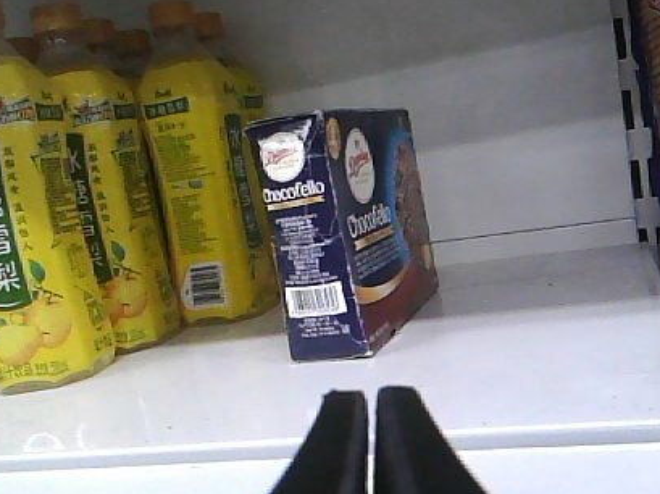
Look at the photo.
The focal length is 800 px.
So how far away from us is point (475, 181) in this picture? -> Depth: 23.4 inches.
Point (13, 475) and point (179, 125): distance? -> I get 10.3 inches.
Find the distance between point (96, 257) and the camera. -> Roughly 19.3 inches.
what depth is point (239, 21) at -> 24.7 inches or so.
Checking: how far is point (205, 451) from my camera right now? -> Roughly 11.9 inches.
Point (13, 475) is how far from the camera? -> Depth: 12.8 inches.
